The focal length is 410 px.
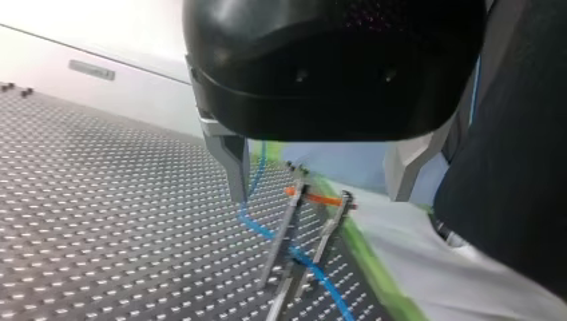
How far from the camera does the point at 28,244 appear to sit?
346mm

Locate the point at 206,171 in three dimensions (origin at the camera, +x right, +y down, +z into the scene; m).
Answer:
(-0.132, -0.002, 0.658)

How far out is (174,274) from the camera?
37.5 cm

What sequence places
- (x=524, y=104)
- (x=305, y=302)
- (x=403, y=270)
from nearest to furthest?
(x=305, y=302), (x=403, y=270), (x=524, y=104)

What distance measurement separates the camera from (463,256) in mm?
782

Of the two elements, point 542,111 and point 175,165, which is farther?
point 542,111

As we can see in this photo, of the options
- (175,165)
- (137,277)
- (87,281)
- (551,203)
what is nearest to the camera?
(87,281)

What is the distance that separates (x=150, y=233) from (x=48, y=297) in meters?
0.136

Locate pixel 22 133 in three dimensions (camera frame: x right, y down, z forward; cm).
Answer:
(-35.7, -5.4, 54.6)

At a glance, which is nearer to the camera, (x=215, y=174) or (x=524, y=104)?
(x=215, y=174)

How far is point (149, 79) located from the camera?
1191 millimetres

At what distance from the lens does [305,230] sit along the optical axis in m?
0.572

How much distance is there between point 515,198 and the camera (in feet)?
2.520

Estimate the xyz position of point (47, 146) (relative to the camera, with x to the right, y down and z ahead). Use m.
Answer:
(-0.316, -0.035, 0.536)

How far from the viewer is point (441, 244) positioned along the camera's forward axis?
79.6cm

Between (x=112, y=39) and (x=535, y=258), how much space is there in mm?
1147

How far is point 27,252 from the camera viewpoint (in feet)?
1.099

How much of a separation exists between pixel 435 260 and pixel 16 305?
587 mm

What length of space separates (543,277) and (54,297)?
0.762 m

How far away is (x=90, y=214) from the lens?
42.0 centimetres

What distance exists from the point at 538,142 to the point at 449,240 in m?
0.261

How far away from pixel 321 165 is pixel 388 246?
479mm
